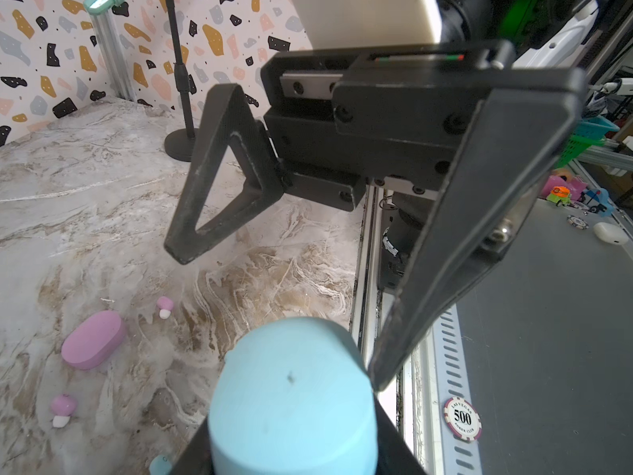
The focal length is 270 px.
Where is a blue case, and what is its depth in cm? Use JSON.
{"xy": [294, 394], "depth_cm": 6.6}
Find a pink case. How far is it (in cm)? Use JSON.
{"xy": [93, 339], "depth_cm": 28.5}
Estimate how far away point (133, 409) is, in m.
0.270
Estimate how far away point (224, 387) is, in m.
0.071
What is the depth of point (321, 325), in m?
0.094
